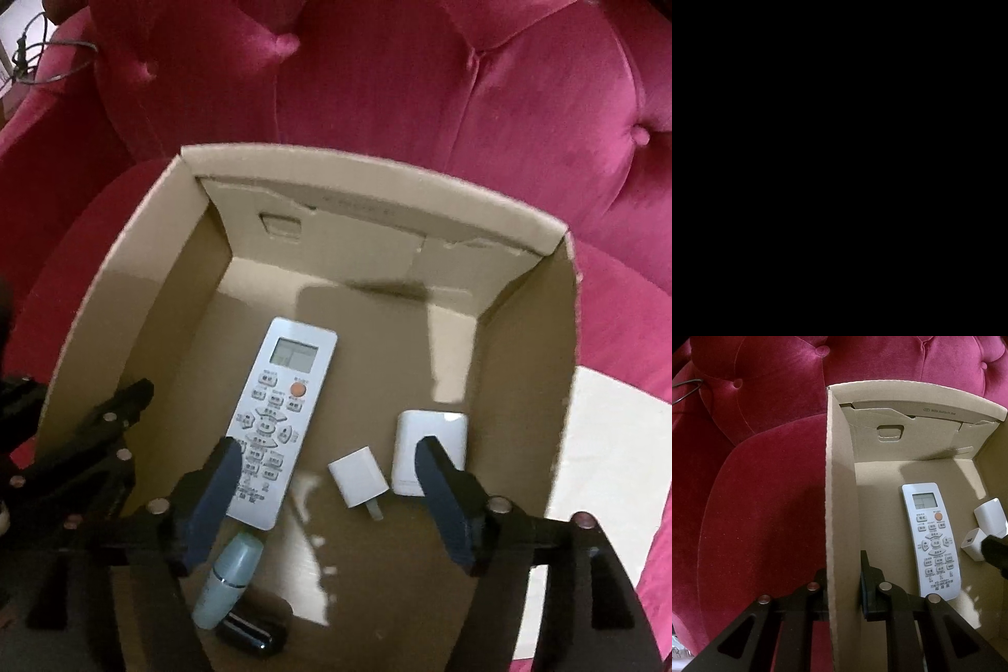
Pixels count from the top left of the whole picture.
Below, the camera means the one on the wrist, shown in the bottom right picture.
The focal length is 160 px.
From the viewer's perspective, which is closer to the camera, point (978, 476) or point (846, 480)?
point (846, 480)

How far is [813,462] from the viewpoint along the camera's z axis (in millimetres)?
227

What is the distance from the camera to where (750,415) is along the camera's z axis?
0.27 meters

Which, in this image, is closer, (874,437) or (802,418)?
(874,437)

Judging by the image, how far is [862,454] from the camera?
19.2cm

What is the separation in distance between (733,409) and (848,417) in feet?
0.97

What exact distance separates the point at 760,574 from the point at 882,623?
0.16 meters

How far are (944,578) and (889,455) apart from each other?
15.8 centimetres

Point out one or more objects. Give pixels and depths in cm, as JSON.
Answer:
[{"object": "red sofa seat", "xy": [759, 516], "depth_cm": 20.4}, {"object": "remote", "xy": [931, 538], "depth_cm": 13.8}]

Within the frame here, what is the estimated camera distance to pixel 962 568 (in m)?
0.13

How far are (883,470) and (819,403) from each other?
19.9cm

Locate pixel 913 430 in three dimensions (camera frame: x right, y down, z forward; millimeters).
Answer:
(81, -84, 151)

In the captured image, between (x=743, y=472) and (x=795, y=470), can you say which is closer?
(x=795, y=470)

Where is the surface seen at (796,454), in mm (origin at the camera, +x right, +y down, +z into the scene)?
(-71, -80, 243)

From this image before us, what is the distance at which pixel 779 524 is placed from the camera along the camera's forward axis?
0.633ft

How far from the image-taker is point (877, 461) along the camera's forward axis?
203mm

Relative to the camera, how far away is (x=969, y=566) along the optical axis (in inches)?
5.16

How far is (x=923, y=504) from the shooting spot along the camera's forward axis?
0.514 ft
